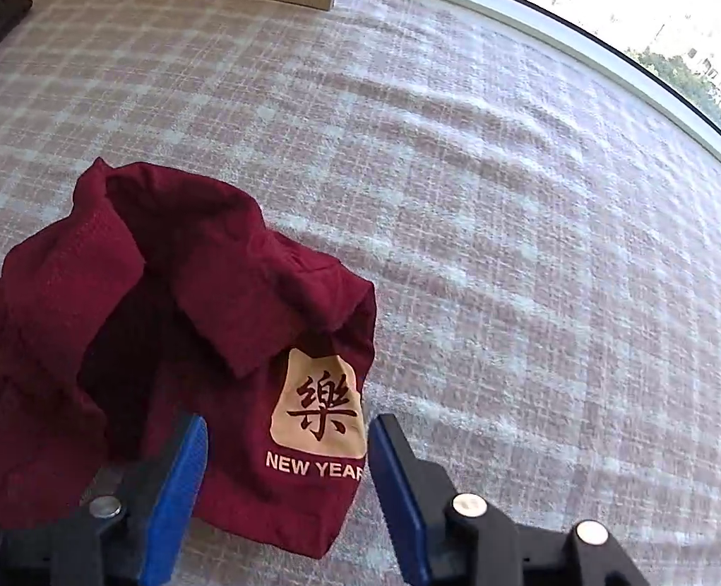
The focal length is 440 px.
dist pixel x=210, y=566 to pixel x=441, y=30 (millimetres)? I get 437 millimetres.
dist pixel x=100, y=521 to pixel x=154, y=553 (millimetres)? I get 12 millimetres.
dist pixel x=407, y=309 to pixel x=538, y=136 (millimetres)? I get 196 millimetres.
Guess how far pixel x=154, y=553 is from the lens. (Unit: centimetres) Maybe 6.3 centimetres.
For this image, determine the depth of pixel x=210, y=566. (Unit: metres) Estimated at 0.159 metres.
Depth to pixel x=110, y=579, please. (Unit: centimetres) I'd estimate 5.4 centimetres.
